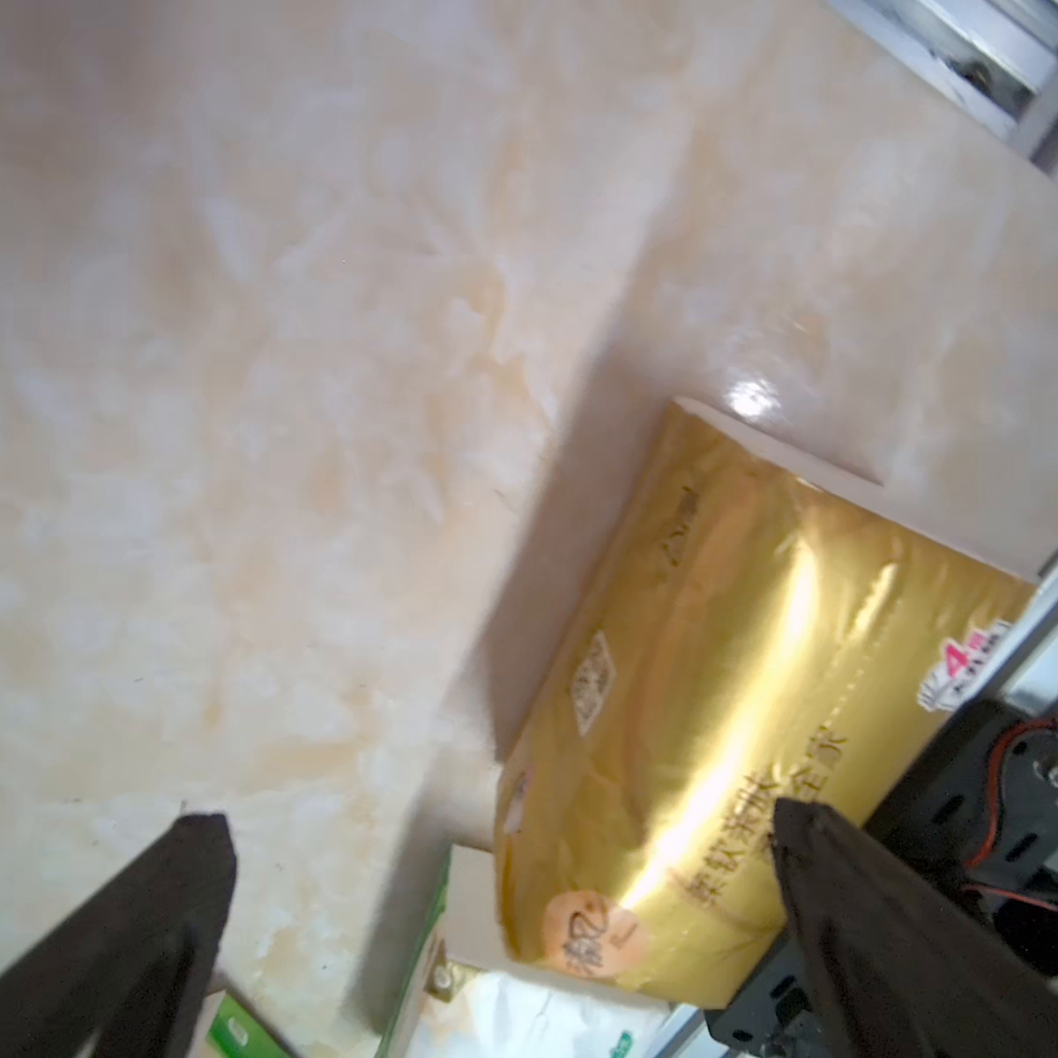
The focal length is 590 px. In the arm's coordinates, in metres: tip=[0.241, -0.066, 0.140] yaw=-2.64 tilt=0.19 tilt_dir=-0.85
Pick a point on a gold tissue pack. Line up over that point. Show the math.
Gold tissue pack: pixel (778, 641)
Going straight down, the gripper lands at: (517, 566)
Offset right in the image ~ 0.063 m
Offset up in the image ~ 0.011 m, after correcting for the viewing angle (in raw pixels, the point is below the landing spot)
Image right, in the arm's axes = (cos(yaw), sin(yaw)) = (cos(-2.64), sin(-2.64)) = (-0.877, -0.481)
Image up, in the arm's axes = (-sin(yaw), cos(yaw)) = (0.481, -0.877)
Move = offset right * image right + offset up * image up = 0.063 * (-0.877, -0.481) + 0.011 * (0.481, -0.877) = (-0.050, -0.040) m
Goal = tip + move = (0.241, -0.066) + (-0.050, -0.040) = (0.191, -0.106) m
Distance to move = sqrt((-0.050)**2 + (-0.040)**2) = 0.064 m
Lined up to begin with (within 0.02 m)? 0.064 >= 0.02, so no
